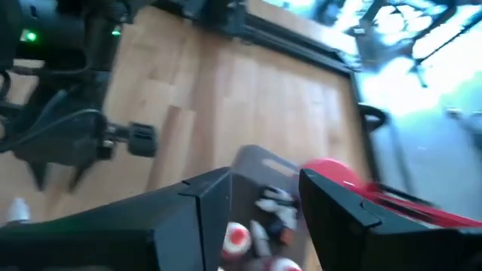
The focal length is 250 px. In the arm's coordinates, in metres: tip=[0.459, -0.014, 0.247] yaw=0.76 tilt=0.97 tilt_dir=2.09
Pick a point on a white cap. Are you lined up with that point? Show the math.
White cap: pixel (19, 210)
Where the gripper would land if lowered straight down: (187, 253)
Gap right in the image ≈ -0.190 m
Gap up in the image ≈ 0.033 m
Image right, in the arm's axes = (cos(yaw), sin(yaw)) = (cos(0.76), sin(0.76)) = (0.725, 0.689)
Image up, in the arm's axes = (-sin(yaw), cos(yaw)) = (-0.689, 0.725)
Move = gap right × image right + gap up × image up = -0.190 × (0.725, 0.689) + 0.033 × (-0.689, 0.725) = (-0.160, -0.107) m
Goal = tip + move = (0.459, -0.014) + (-0.160, -0.107) = (0.299, -0.121) m
Length of the move = √((-0.160)² + (-0.107)²) = 0.192 m
Lined up (within 0.02 m)? 0.192 ≥ 0.02, so no
